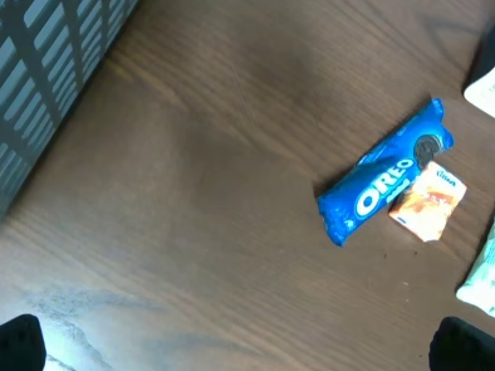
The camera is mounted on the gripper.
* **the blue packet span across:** 5.6 centimeters
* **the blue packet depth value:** 41.4 centimeters
